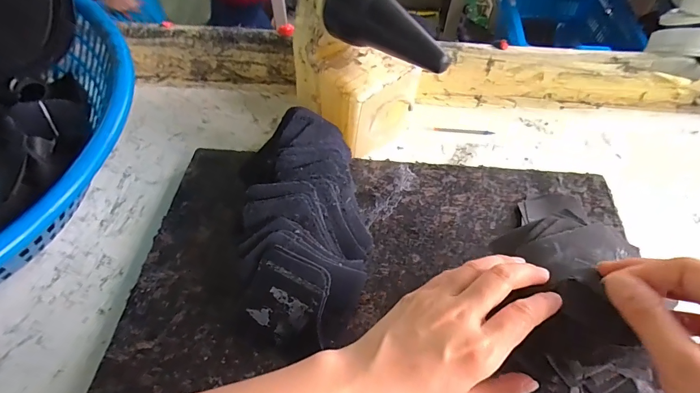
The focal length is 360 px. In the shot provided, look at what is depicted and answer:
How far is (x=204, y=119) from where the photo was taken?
528 millimetres

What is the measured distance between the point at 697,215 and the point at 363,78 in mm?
427

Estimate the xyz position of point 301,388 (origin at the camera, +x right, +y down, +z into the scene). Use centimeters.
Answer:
(-3.0, 12.0, 22.5)

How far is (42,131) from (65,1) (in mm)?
158

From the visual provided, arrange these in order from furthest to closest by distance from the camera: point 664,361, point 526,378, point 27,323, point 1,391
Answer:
point 27,323
point 1,391
point 526,378
point 664,361

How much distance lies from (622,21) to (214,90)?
1456 mm

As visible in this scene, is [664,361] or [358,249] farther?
[358,249]

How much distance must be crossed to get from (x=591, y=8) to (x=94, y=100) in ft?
5.257

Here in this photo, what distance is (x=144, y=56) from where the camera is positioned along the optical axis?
55.3 cm

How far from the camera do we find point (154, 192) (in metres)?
0.459

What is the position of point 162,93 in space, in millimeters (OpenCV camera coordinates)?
(-283, -156, 546)

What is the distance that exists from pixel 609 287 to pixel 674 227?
0.922 feet

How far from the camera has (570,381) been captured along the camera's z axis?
0.273m

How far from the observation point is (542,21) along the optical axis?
1.368m

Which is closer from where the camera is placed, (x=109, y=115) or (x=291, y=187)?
(x=291, y=187)

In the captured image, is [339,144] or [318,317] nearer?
[318,317]

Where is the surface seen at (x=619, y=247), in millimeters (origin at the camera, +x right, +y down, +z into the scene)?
(212, 40, 284)

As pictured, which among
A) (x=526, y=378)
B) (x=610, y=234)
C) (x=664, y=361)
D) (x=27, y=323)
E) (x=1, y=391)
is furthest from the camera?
(x=27, y=323)

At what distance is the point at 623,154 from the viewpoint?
48.0 cm

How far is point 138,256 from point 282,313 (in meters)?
0.215

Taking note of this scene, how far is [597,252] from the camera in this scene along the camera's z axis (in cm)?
28.0

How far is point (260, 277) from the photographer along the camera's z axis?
0.989 feet

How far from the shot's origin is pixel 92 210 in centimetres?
44.5
